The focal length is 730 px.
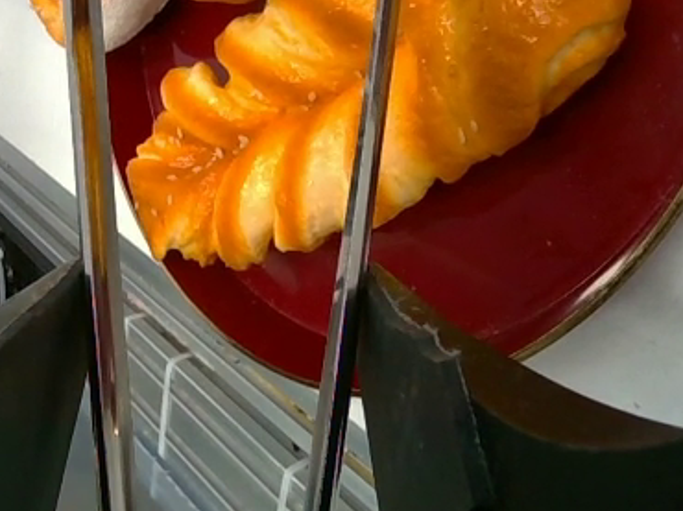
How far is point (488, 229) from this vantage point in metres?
0.238

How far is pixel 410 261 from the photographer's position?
262 mm

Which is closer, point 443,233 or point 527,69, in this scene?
point 527,69

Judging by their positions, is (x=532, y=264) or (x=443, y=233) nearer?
(x=532, y=264)

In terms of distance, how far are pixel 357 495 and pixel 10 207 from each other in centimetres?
37.4

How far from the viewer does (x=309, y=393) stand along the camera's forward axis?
33.0 cm

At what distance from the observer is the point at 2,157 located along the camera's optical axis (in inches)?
21.82

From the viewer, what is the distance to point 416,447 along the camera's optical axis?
0.327ft

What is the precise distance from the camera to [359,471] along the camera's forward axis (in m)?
0.317

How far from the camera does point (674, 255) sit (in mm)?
205

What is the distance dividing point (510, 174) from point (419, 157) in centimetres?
3.6

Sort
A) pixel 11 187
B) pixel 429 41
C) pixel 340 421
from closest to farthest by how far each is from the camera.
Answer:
pixel 340 421, pixel 429 41, pixel 11 187

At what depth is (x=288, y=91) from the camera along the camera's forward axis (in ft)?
0.811

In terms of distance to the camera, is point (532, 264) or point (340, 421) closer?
point (340, 421)

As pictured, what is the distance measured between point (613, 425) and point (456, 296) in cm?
17.5

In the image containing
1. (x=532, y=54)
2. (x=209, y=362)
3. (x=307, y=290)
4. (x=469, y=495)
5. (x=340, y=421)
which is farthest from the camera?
(x=209, y=362)

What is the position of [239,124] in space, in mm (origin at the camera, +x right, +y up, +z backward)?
(-38, 49, -264)

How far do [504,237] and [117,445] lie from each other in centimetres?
14.6

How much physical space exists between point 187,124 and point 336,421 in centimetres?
16.4

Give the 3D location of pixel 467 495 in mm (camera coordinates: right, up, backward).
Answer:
(12, -24, -76)

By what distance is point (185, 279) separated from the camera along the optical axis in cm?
32.2

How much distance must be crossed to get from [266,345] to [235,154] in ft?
0.259

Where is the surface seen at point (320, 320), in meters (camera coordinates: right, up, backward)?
(-0.009, -0.026, -0.298)
